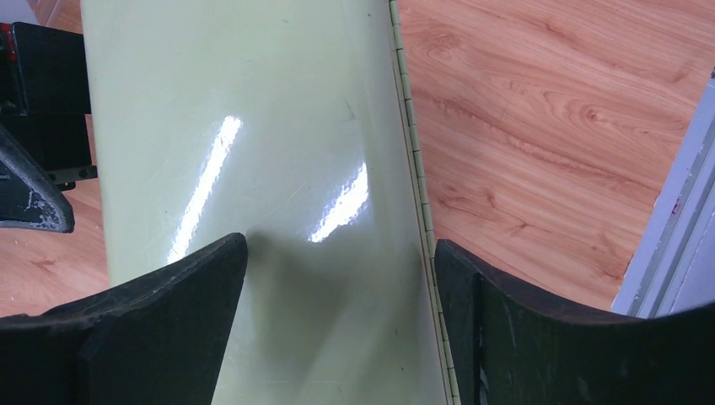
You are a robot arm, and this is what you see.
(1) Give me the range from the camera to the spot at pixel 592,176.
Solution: around 334 mm
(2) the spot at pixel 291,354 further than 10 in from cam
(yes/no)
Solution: no
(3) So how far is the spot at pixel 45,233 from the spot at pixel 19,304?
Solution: around 72 mm
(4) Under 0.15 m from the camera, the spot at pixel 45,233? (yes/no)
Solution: no
